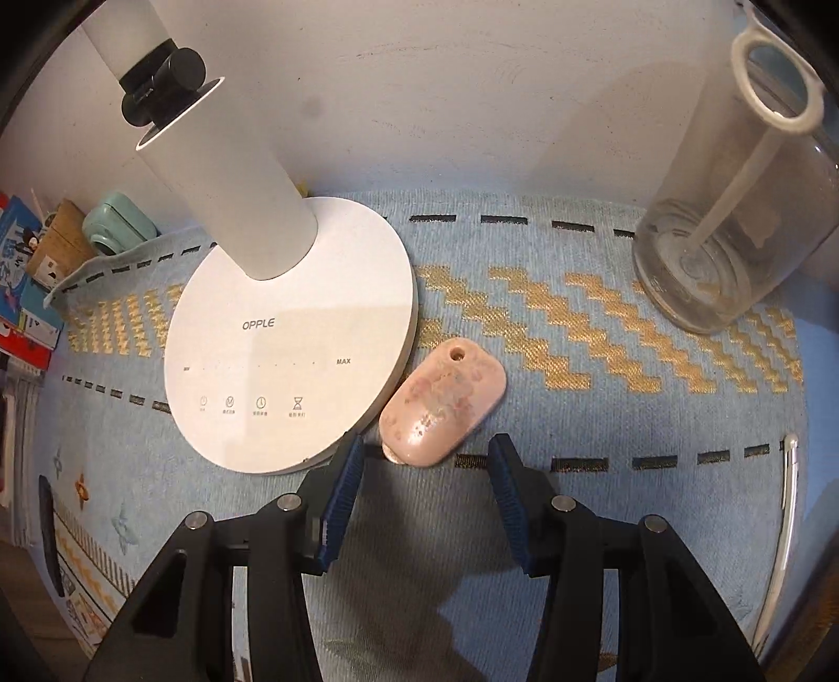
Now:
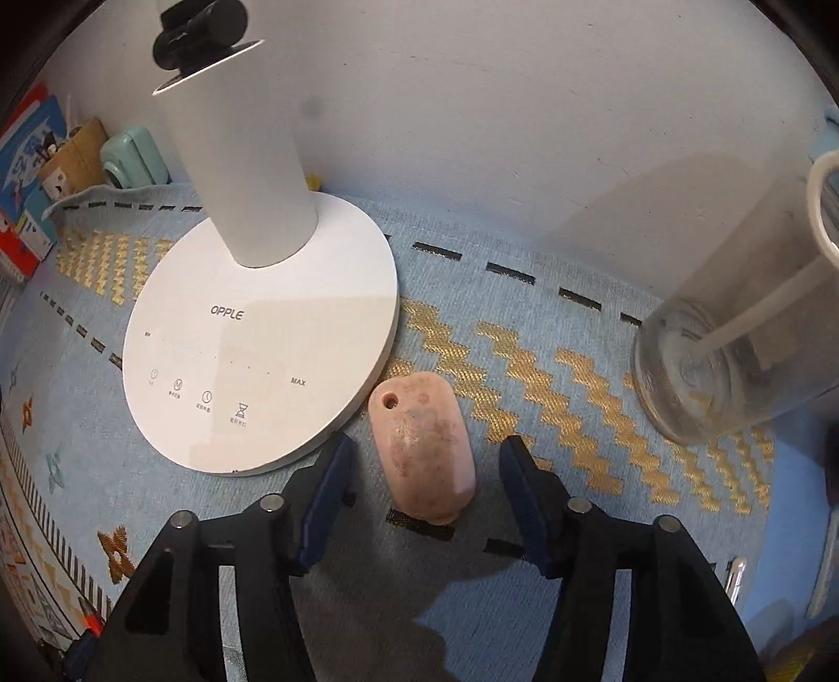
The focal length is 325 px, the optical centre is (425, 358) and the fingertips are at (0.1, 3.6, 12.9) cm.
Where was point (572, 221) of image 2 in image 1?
[545, 158]
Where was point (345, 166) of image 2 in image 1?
[327, 167]
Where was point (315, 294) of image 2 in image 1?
[335, 284]
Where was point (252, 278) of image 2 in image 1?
[272, 288]
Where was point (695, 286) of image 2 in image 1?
[670, 187]
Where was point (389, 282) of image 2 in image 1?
[400, 256]
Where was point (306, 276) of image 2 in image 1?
[321, 272]
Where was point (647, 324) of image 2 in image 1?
[639, 233]
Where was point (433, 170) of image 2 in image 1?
[409, 147]
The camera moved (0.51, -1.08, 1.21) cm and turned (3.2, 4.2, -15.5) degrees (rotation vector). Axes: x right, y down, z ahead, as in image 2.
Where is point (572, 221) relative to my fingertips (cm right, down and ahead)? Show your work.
Match in image 1: (545, 158)
Lens distortion: too large to triangulate
Depth by eye ~ 14.1 cm
Right of the camera ~ 7.4 cm
Down from the camera ~ -6.9 cm
From the fingertips = (right, down, depth) - fingertips = (7.4, -6.9, 14.1) - (0.1, 3.6, 12.9) = (7.3, -10.5, 1.2) cm
Would closing now pinch that exact spot? no
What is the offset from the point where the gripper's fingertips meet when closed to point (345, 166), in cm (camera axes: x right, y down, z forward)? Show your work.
Match in image 1: (327, 167)
Lens distortion: too large to triangulate
Depth by eye ~ 14.2 cm
Right of the camera ~ -4.1 cm
Down from the camera ~ -9.9 cm
From the fingertips = (right, down, depth) - fingertips = (-4.1, -9.9, 14.2) - (0.1, 3.6, 12.9) = (-4.2, -13.5, 1.3) cm
Would closing now pinch that exact spot? no
